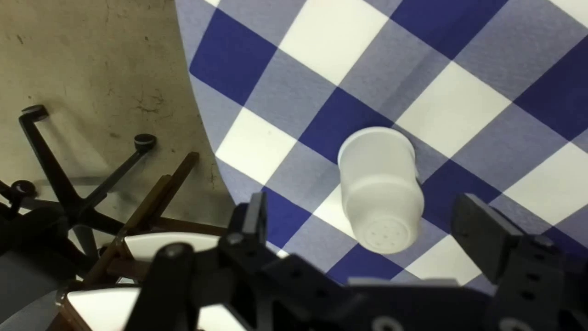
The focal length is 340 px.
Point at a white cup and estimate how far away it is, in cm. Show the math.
Location: (382, 196)
Edge pixels: (342, 198), (417, 183)
Size in the image = sqrt((417 - 342)^2 + (198 - 183)^2) = 76 px
Physical size: about 3.7 cm
Depth = focal length * physical size / size in the image = 340 * 3.7 / 76 = 16.6 cm
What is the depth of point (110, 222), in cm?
119.8
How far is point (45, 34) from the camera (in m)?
1.02
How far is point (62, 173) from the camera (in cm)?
113.4
